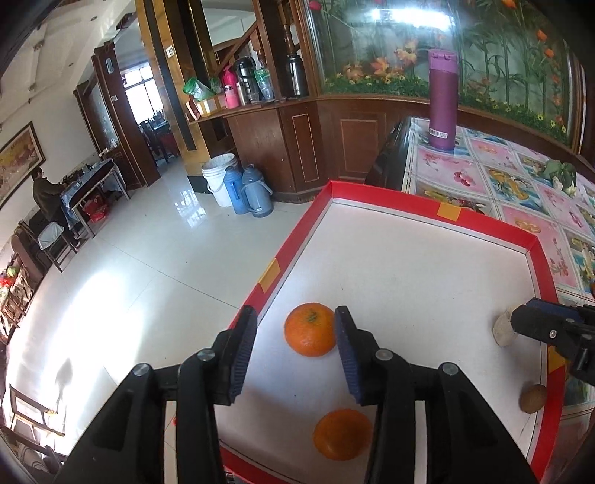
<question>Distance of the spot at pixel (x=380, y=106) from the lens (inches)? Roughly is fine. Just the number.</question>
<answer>40</answer>
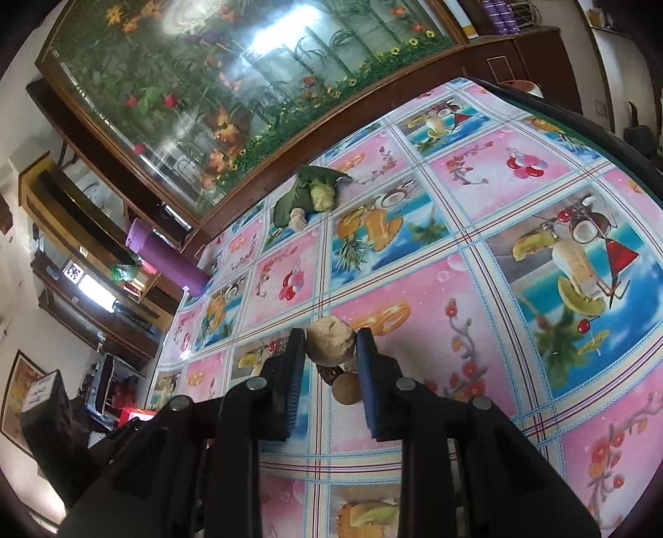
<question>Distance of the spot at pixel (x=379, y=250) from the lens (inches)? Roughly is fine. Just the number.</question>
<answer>9</answer>
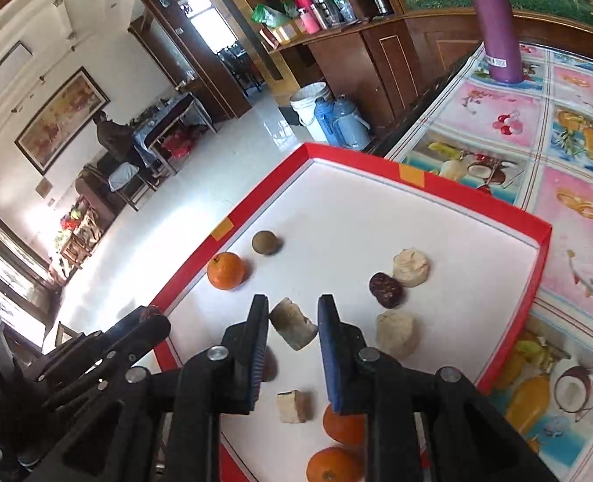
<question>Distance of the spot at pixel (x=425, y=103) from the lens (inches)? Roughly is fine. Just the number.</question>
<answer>12</answer>
